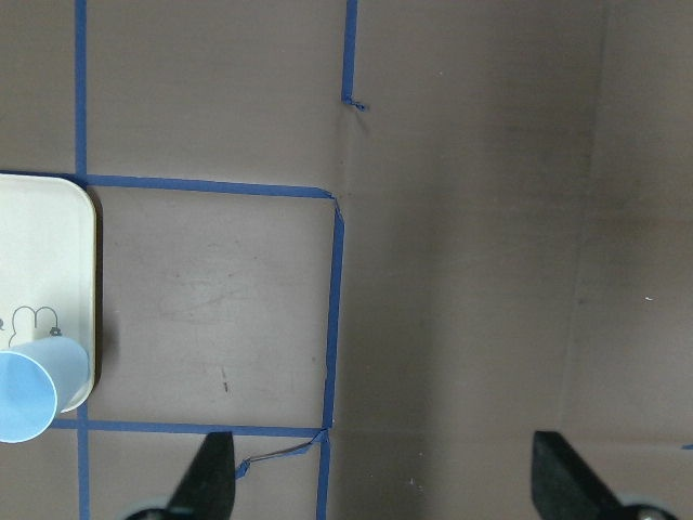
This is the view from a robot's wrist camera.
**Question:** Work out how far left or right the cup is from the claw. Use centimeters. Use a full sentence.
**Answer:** The lateral move that lines the hand up with the cup is 30.4cm to the left.

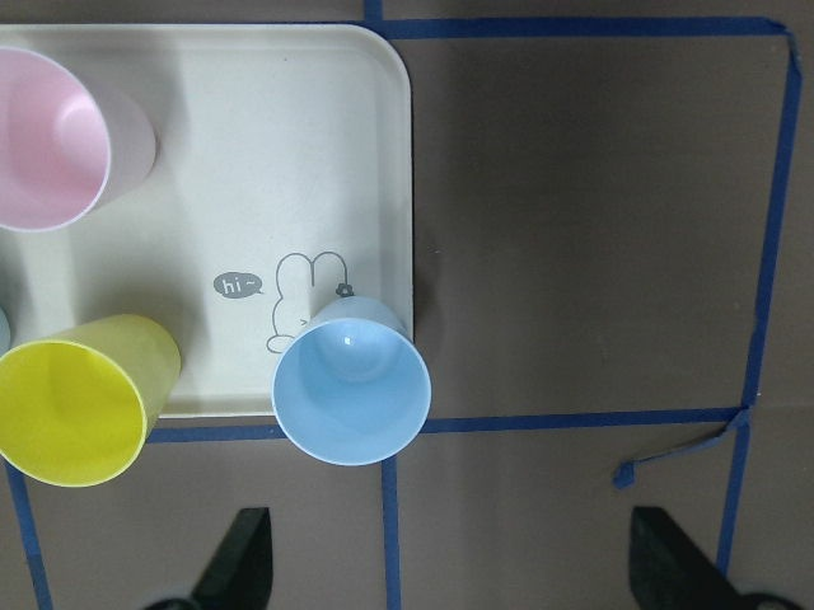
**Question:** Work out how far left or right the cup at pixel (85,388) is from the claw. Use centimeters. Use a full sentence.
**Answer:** The lateral move that lines the hand up with the cup at pixel (85,388) is 19.6cm to the left.

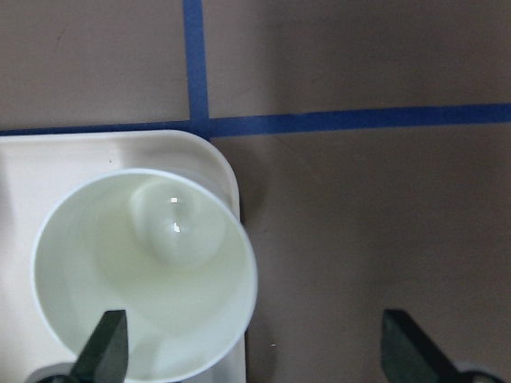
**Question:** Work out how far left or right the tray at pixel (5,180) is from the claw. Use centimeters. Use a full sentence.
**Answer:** The lateral move that lines the hand up with the tray is 13.0cm to the left.

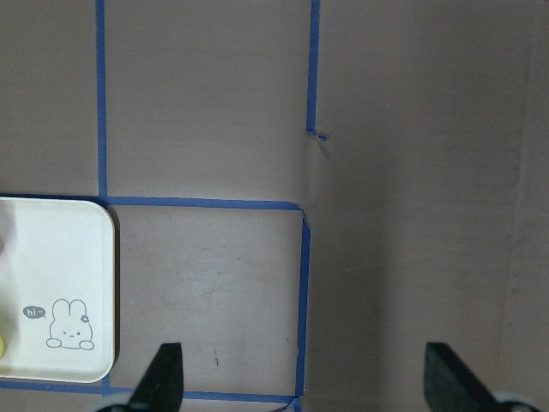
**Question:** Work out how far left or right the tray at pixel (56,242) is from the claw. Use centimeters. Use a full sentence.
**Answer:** The lateral move that lines the hand up with the tray is 27.8cm to the left.

